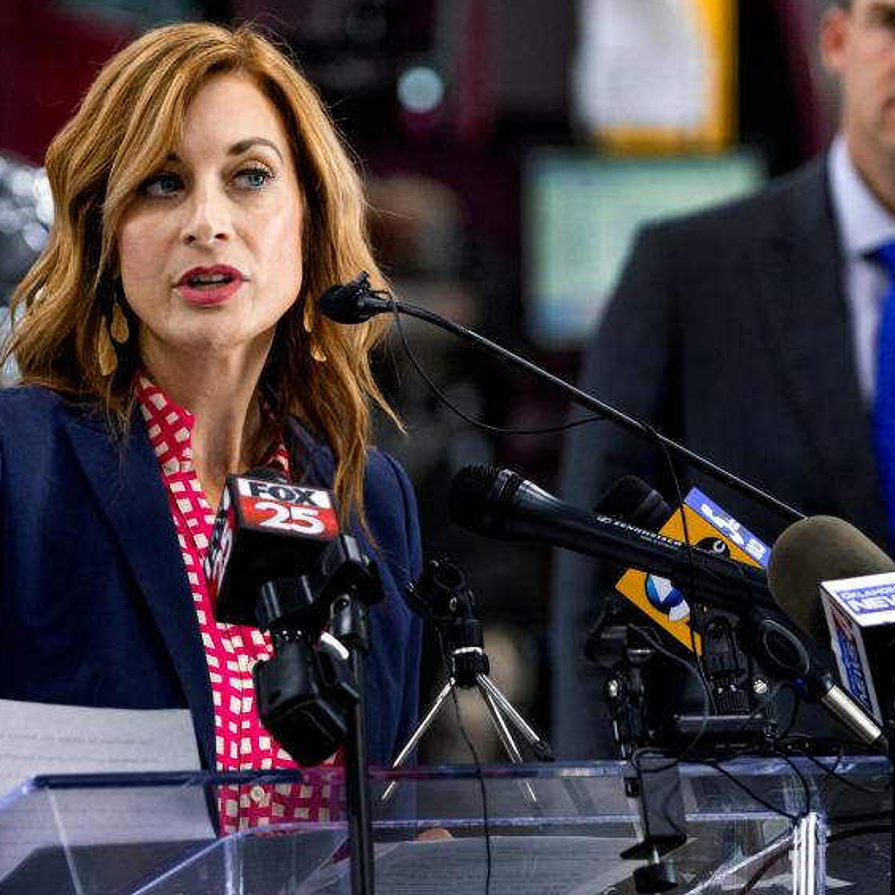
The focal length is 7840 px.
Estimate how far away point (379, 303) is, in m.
4.391
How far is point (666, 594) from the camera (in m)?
4.358
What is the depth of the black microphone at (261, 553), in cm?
423.8
